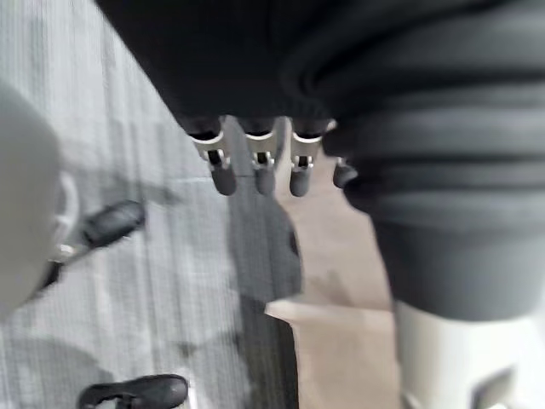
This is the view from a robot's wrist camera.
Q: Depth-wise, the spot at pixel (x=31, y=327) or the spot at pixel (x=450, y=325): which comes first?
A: the spot at pixel (x=450, y=325)
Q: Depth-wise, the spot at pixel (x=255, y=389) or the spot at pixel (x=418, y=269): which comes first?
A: the spot at pixel (x=418, y=269)
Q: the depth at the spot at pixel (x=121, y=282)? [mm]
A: 533 millimeters
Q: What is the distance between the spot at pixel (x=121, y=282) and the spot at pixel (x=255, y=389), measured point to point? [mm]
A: 377 millimeters
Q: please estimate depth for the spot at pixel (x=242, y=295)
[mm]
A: 588 millimeters
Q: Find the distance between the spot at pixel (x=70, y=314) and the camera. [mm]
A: 506 millimeters
